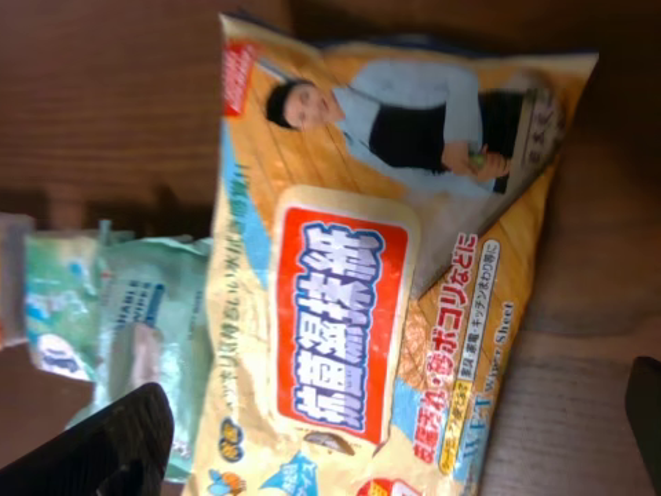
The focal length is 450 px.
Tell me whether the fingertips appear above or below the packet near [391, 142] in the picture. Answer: below
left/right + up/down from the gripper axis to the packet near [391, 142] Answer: 0.1in to the right and 1.7in up
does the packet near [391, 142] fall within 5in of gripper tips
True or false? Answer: true
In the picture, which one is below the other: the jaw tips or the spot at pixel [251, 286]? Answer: the jaw tips
